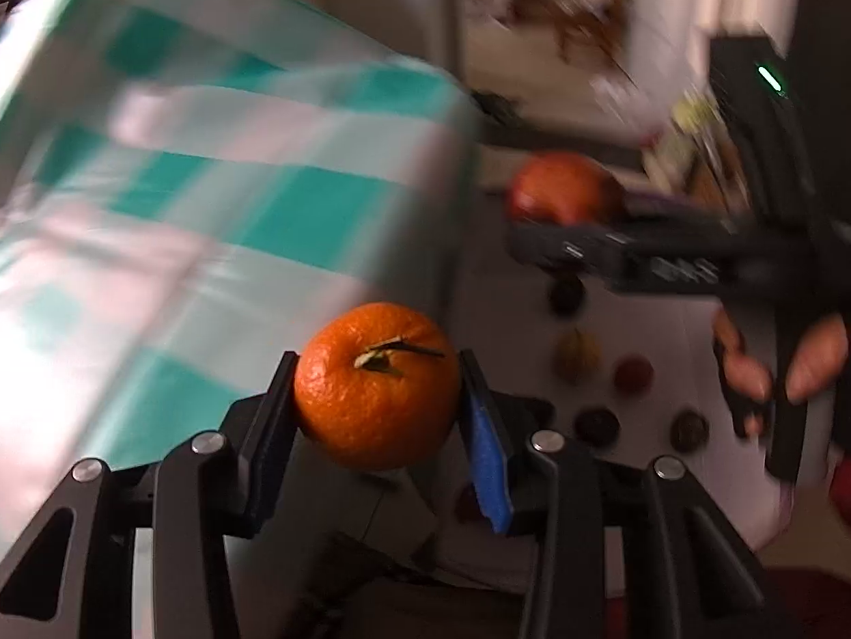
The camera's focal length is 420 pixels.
I need the width of the orange fruit at (375, 378).
=> 1.6 inches
Could you figure out which of the orange fruit at (375, 378) and the red fruit at (558, 186) is farther away?
=> the red fruit
From the red fruit at (558, 186), how far is the orange fruit at (375, 378)?
=> 5.0 inches
Depth reading at the teal-and-white checked cloth at (91, 236)?
=> 7.7 inches
